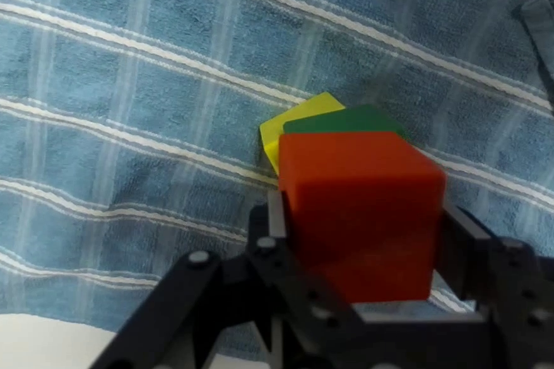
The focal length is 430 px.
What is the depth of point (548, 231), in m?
0.303
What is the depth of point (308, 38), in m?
0.258
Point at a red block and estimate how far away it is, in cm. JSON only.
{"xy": [367, 222], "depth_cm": 14.2}
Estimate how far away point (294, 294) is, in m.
0.096
